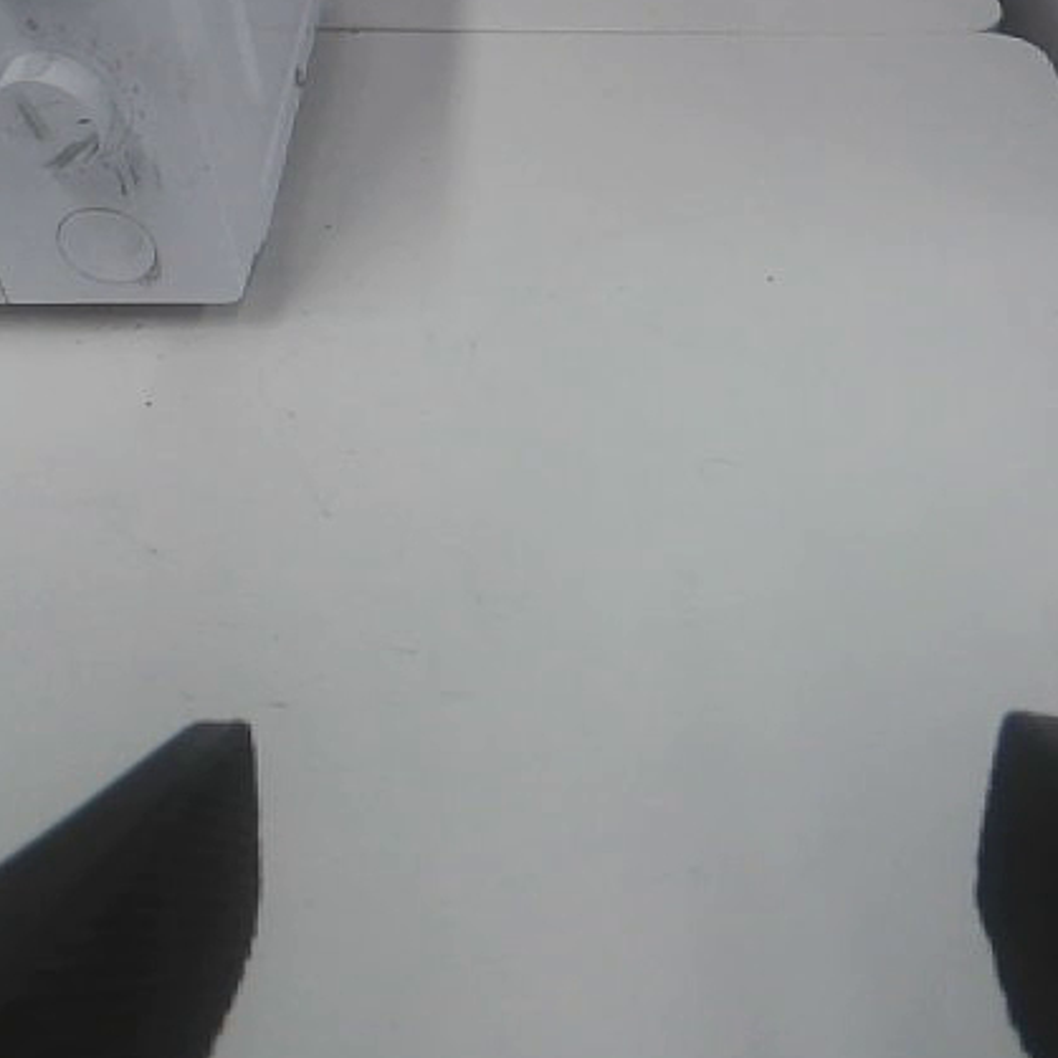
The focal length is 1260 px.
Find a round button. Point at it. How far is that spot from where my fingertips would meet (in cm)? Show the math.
Where the fingertips would meet: at (624, 808), depth ≈ 12.0 cm
Round button: at (107, 244), depth ≈ 48.9 cm
Forward = object depth - fingertip depth = 48.9 - 12.0 = 36.9 cm
Right of the fingertips ≈ -19.8 cm
Down from the fingertips ≈ -12.2 cm
Total distance = √(forward² + right² + down²) = √(36.9² + (-19.8)² + (-12.2)²) = 43.6 cm
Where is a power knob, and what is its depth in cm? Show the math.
Location: (51, 99)
Edge pixels: (28, 143), (93, 68)
Apparent span = √((93 - 28)² + (143 - 68)²) = 99 px
Real span ≈ 3.4 cm
Distance from the camera = focal length · real span / apparent span = 1260 · 3.4 / 99 = 43.3 cm
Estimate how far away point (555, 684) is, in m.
0.414
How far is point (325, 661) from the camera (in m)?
0.419
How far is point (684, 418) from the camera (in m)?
0.500
